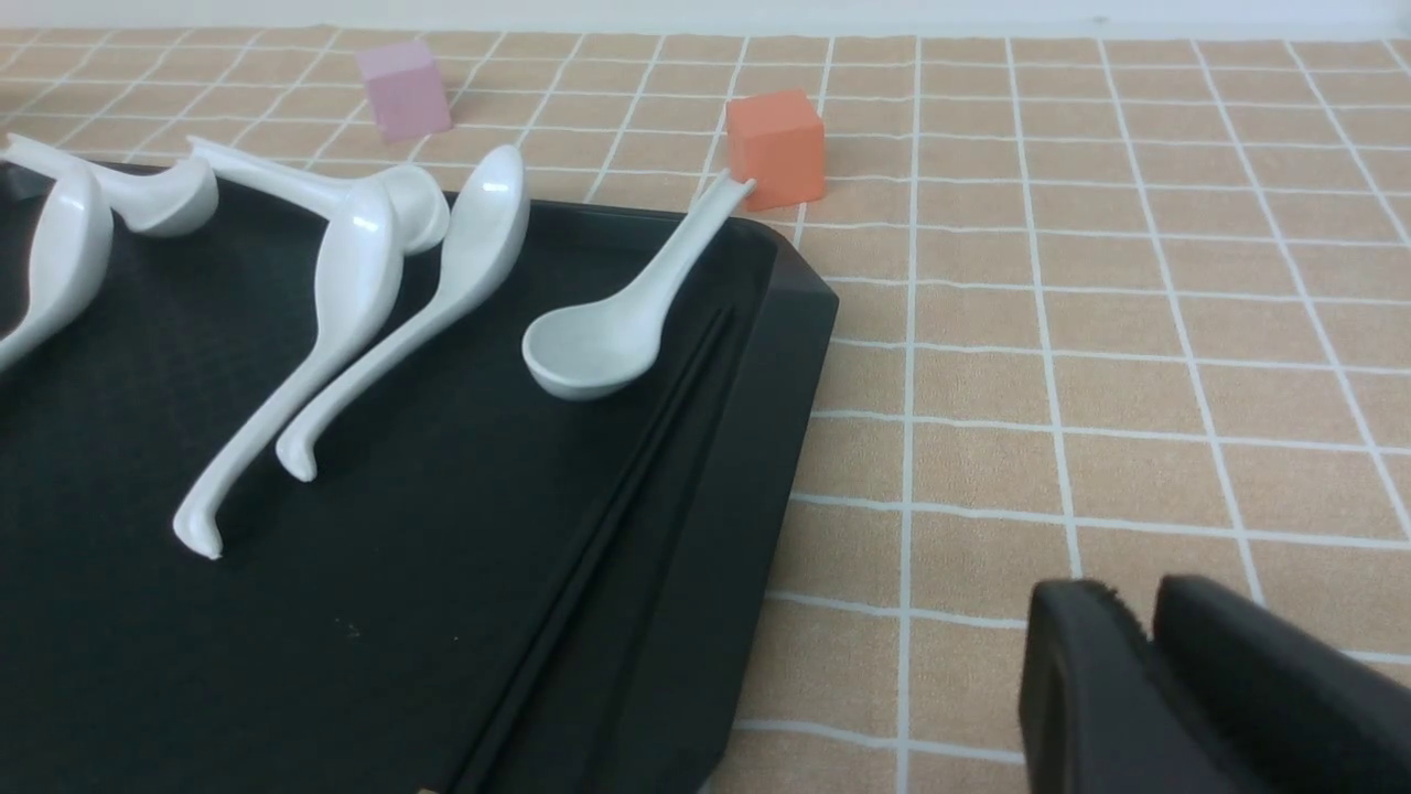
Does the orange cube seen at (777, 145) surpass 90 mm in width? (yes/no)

no

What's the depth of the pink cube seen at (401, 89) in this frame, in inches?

19.4 in

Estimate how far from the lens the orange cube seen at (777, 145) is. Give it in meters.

0.417 m

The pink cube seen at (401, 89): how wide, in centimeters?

3.6 cm

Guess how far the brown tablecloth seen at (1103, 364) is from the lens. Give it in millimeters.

351 mm

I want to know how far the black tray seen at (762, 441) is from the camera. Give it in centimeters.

29.0 cm

